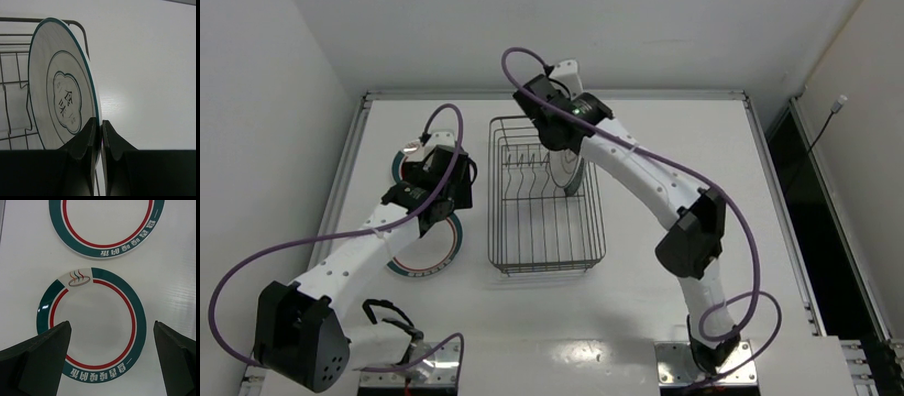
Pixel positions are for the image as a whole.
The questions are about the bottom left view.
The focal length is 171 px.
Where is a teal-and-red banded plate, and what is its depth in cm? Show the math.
Position in the image: (93, 335)
Edge pixels: (63, 275), (124, 372)
Size in the image = √((124 − 63)² + (372 − 275)²) = 115 px
Real size ≈ 20.9 cm
Distance from the camera = focal length × real size / size in the image = 171 × 20.9 / 115 = 31.1 cm
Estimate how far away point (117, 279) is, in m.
0.299
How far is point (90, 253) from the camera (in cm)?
30.7
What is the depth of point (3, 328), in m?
0.348
